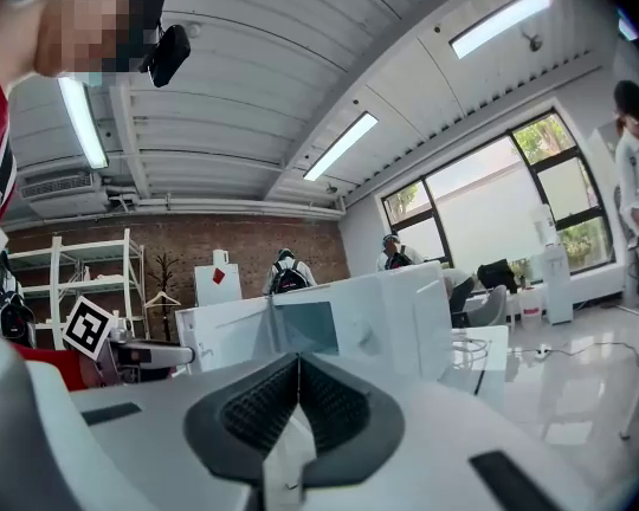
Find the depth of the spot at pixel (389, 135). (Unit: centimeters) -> 223.3 centimeters
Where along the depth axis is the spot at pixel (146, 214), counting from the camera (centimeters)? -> 188.9 centimeters
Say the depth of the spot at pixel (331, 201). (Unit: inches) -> 152.6 inches
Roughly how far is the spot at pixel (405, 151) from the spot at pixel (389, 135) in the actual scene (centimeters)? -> 57.7 centimeters
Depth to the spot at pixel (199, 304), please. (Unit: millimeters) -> 1642 millimeters
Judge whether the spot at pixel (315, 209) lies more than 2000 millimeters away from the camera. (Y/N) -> Y
